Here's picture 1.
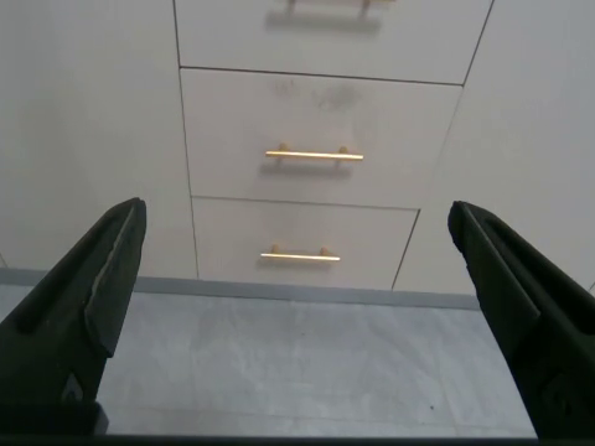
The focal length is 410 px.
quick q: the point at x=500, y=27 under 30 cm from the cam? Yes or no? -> no
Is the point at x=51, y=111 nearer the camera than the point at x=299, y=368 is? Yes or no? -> yes
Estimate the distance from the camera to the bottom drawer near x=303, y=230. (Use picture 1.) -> 76.5 cm
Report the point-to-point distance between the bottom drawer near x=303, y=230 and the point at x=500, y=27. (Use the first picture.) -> 43.2 cm
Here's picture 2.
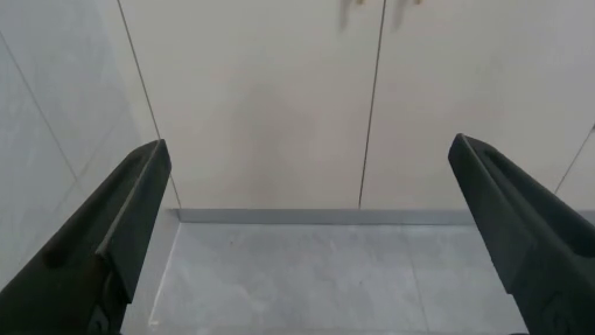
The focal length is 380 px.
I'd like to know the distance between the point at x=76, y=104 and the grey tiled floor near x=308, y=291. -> 57.1 cm
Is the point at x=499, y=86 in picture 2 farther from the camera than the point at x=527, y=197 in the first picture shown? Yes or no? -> no
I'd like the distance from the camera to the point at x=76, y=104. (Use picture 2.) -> 51.1 cm
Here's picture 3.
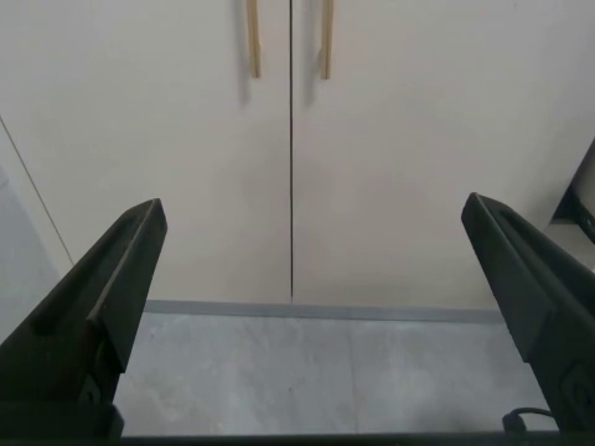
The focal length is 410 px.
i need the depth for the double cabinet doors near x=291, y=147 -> 55.0 cm
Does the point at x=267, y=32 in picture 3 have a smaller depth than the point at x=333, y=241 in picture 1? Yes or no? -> yes
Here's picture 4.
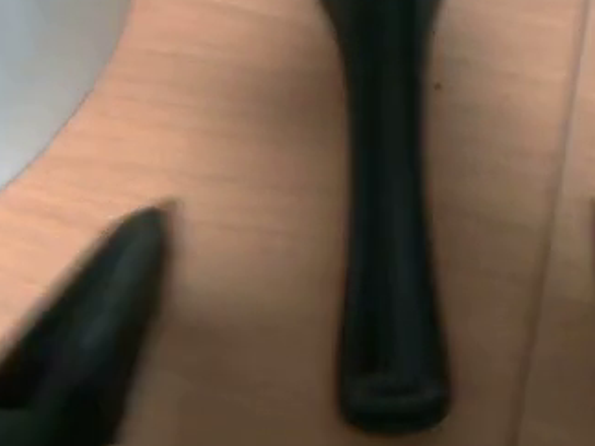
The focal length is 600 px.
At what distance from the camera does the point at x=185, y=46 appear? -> 15.5 cm
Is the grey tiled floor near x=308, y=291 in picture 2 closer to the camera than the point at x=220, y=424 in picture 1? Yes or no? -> no
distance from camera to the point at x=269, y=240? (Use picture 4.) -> 13.2 cm
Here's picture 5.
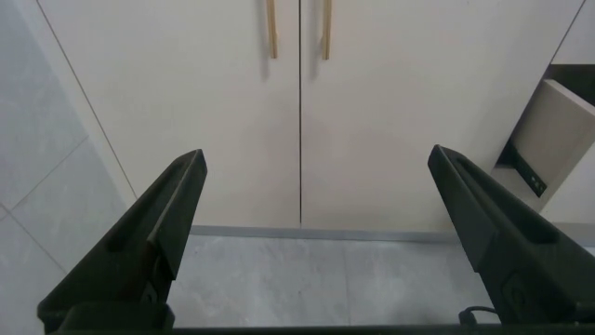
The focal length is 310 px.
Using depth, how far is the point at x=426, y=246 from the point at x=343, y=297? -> 29.1 cm
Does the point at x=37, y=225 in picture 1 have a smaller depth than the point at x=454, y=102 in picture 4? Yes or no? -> no
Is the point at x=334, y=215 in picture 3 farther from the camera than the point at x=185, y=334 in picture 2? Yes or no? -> no
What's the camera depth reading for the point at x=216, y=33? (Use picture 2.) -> 58.2 cm
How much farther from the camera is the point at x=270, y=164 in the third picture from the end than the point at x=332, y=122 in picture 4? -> 42.4 cm
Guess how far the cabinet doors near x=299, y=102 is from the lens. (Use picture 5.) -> 53.5 cm
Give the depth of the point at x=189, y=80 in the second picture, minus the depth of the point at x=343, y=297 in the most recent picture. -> -10.9 cm
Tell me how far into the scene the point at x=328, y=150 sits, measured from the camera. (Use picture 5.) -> 60.0 cm
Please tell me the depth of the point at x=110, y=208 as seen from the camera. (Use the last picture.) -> 68.1 cm
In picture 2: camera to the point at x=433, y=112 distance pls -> 67.5 cm
